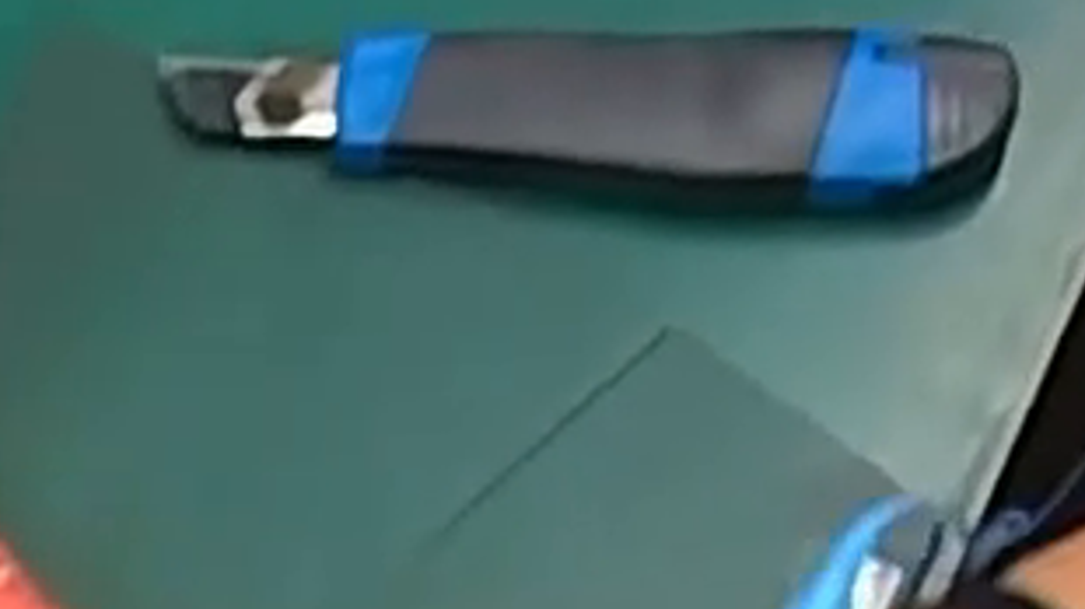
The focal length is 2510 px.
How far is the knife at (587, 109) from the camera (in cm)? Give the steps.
Edge pixels: (173, 120), (1016, 120)
True size across the line of sight ≈ 18.1 cm
Size in pixels = 1016 - 173 = 843 px
Distance = focal length * true size / size in pixels = 2510 * 18.1 / 843 = 53.9 cm
